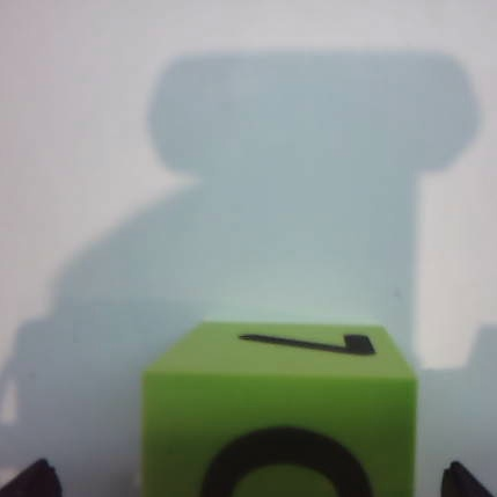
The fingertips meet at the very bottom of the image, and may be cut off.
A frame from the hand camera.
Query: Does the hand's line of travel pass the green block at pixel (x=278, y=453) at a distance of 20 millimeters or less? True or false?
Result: true
